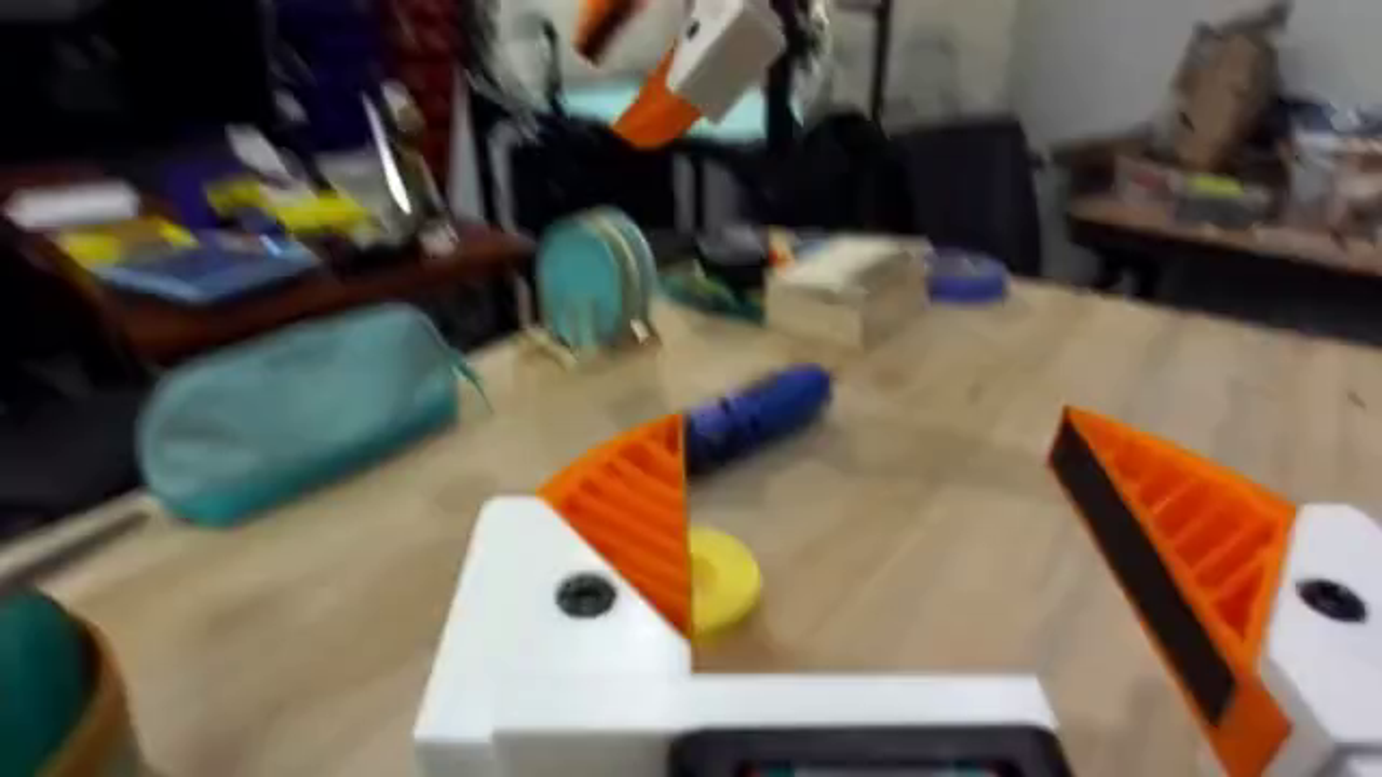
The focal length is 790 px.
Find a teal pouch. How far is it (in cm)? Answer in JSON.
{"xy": [290, 409], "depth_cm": 56.0}
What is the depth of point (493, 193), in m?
2.74
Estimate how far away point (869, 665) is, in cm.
42.3
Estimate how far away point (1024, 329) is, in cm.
86.7
